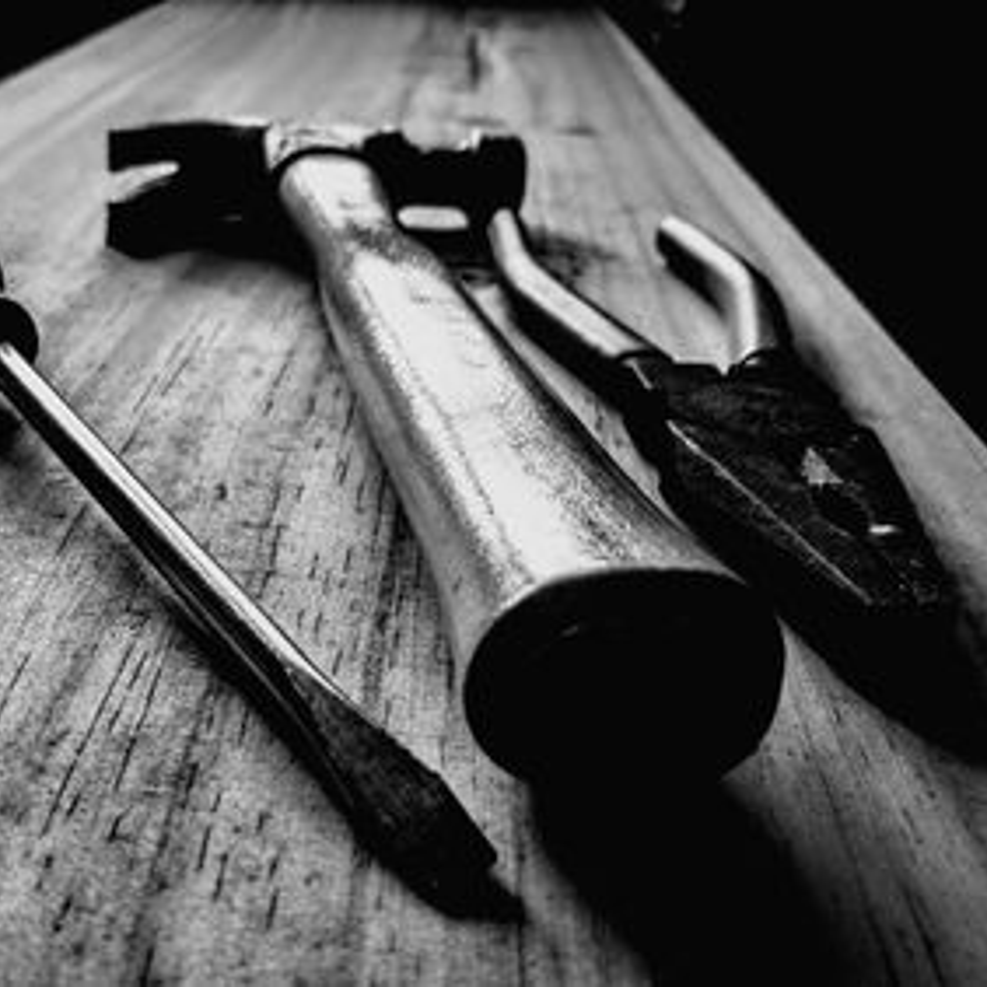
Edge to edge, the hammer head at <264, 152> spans 27 mm.
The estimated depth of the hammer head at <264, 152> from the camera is 425 mm.
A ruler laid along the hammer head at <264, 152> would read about 121 mm.
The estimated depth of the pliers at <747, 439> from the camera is 274 mm.
